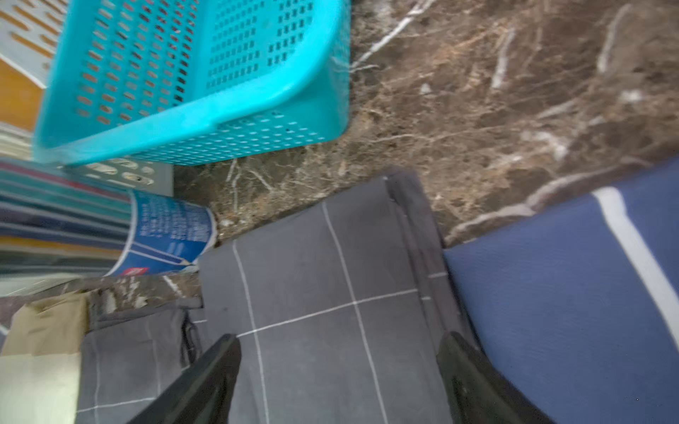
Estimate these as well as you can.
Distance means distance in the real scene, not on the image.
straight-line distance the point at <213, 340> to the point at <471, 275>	8.0 in
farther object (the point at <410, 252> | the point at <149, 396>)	the point at <149, 396>
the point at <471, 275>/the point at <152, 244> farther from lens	the point at <152, 244>
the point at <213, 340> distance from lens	7.8 in
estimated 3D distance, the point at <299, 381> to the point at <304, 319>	1.6 in
